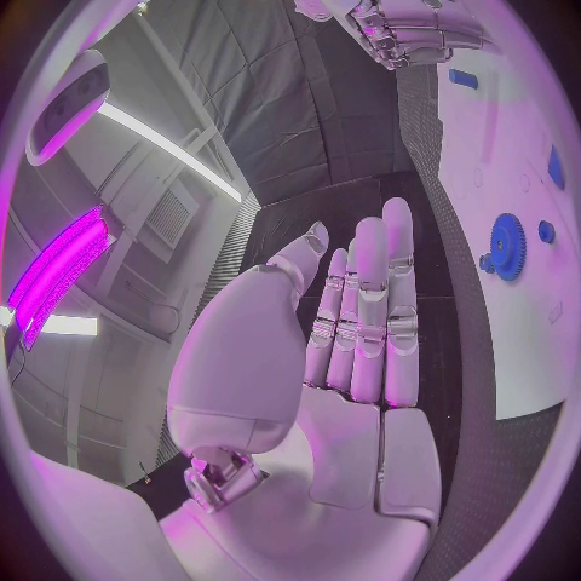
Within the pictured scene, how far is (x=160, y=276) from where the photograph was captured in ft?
4.89

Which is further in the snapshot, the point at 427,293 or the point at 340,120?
the point at 340,120

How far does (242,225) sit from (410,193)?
4.938 ft

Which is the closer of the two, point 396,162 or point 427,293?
point 427,293

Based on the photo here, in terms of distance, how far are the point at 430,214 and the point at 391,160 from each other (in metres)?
0.45

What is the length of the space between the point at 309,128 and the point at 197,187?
170.3 centimetres

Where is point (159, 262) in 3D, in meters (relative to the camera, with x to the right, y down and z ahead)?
(-1.539, -0.267, 1.502)

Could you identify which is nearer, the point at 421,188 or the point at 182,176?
the point at 421,188

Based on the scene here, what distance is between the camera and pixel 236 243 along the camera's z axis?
59.65 inches

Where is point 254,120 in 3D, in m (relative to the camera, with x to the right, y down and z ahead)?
(-0.286, -1.013, 0.951)

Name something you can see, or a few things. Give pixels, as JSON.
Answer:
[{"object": "blue gear", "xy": [506, 246]}, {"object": "board", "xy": [507, 134]}]

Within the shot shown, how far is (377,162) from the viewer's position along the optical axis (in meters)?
0.99

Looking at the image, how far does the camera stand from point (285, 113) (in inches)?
34.95

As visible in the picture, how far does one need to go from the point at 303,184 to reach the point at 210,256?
1257mm

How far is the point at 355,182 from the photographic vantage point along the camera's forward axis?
3.662 ft

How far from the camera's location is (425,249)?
0.71 metres

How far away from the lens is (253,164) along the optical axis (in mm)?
1218

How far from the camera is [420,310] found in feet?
2.09
